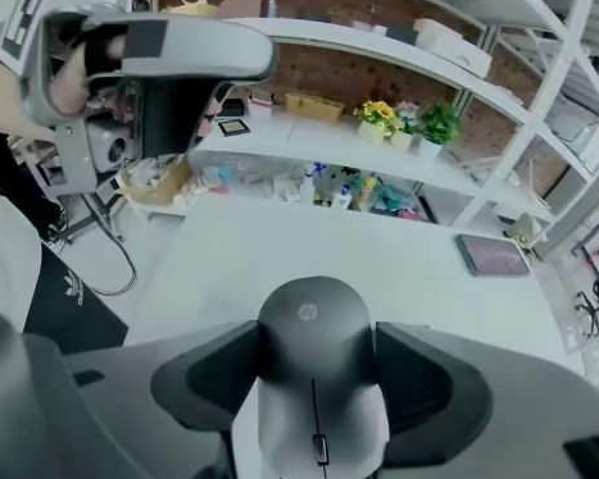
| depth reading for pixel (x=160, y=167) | 98 centimeters |
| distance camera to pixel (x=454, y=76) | 37 centimeters |
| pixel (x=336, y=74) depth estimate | 91 centimeters |
